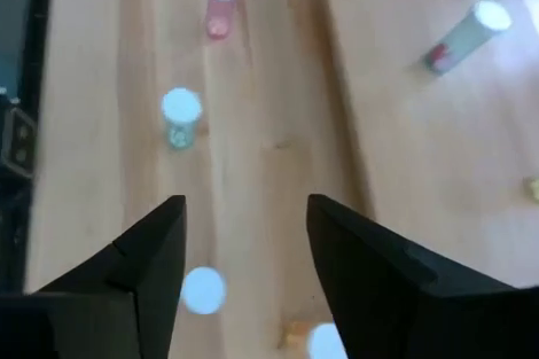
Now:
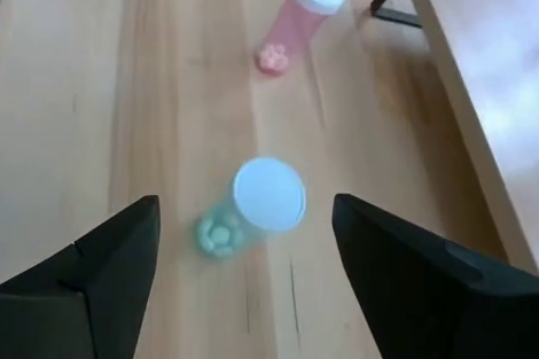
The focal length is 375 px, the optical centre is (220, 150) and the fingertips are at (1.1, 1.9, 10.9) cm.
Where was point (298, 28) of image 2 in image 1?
[220, 8]
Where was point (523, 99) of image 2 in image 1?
[385, 32]
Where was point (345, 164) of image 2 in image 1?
[266, 92]
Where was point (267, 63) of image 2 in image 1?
[211, 31]
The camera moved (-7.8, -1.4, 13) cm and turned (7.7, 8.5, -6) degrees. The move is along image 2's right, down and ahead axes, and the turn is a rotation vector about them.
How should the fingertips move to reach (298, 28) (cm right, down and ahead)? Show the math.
In image 1: (220, 8)
Lens distortion: small
Corrected for the turn = (220, 8) rotated by (-7.7, -8.5, 6) degrees = (177, 60)
Parallax in x = 177 - 298 = -121 px
Pixels from centre = 177 - 220 = -43 px
Depth = (focal length * move right - pixels from centre * move ahead) / parallax = (375 * (-7.8) - (-43) * 13) / (-121) = (-2925 - (-559)) / (-121) = -2366 / (-121) = 19.6 cm
Right of the camera = (x - centre x) * depth / focal length = (298 - 220) * 19.6 / 375 = 4.1 cm
Down from the camera = (y - centre y) * depth / focal length = (28 - 150) * 19.6 / 375 = -6.4 cm
Offset = (right, down, depth) - fingertips = (4.1, -6.4, 19.6) - (1.1, 1.9, 10.9) = (3.0, -8.3, 8.7) cm
Between the fingers? no
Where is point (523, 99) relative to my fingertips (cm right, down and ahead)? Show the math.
In image 1: (385, 32)
Lens distortion: small
Corrected for the turn = (385, 32) rotated by (-7.7, -8.5, 6) degrees = (326, 104)
Parallax in x = 326 - 523 = -197 px
Pixels from centre = 326 - 220 = 106 px
Depth = (focal length * move right - pixels from centre * move ahead) / parallax = (375 * (-7.8) - 106 * 13) / (-197) = (-2925 - 1378) / (-197) = -4303 / (-197) = 21.8 cm
Right of the camera ≈ 17.9 cm
Down from the camera ≈ -3.0 cm
Offset = (right, down, depth) - fingertips = (17.9, -3.0, 21.8) - (1.1, 1.9, 10.9) = (16.8, -4.9, 10.9) cm
Between the fingers? no
